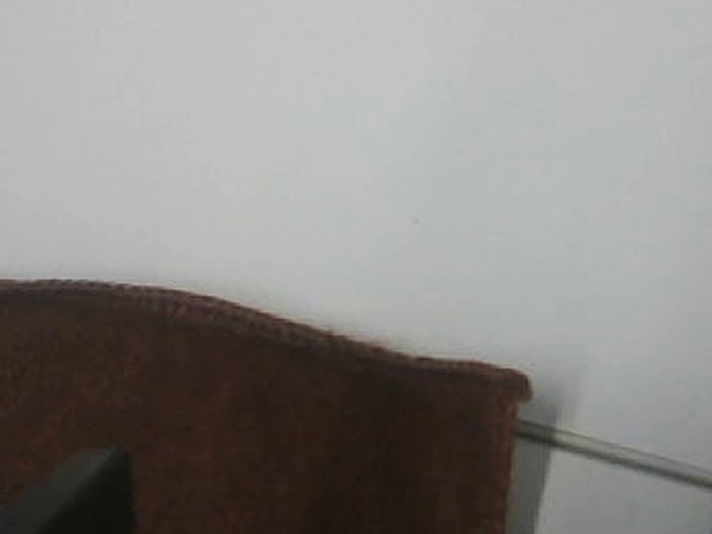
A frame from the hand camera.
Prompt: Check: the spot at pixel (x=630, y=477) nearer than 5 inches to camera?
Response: No.

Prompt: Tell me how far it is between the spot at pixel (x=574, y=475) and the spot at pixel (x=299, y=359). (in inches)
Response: About 2.2 inches apart.

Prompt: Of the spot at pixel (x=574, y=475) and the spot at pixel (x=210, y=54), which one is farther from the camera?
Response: Farther: the spot at pixel (x=210, y=54)

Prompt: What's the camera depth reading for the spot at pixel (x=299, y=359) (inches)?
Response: 7.8 inches, roughly.

